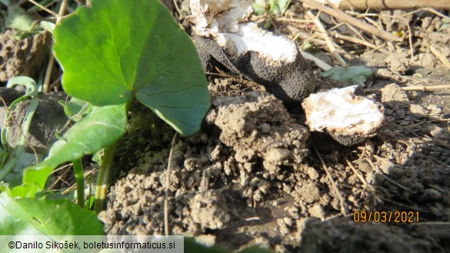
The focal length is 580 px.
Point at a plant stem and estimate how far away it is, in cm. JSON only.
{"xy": [104, 178], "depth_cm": 16.4}
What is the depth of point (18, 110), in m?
0.195
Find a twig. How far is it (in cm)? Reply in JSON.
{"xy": [167, 187], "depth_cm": 15.4}
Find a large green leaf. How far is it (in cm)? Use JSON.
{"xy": [81, 141], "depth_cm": 14.4}
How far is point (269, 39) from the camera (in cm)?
17.6
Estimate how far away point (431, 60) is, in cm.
22.1
